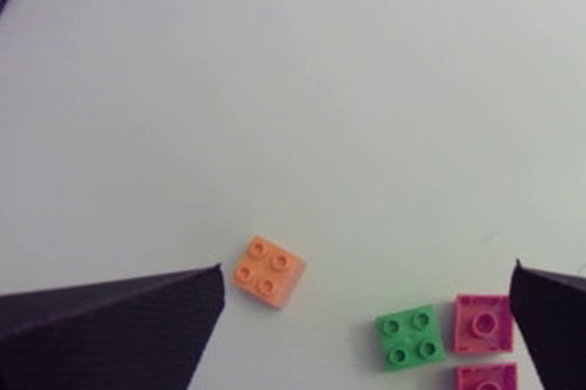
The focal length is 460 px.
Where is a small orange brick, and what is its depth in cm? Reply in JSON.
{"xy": [269, 267], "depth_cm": 25.2}
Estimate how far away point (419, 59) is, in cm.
32.3
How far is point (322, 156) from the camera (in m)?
0.300
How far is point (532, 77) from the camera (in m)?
0.307
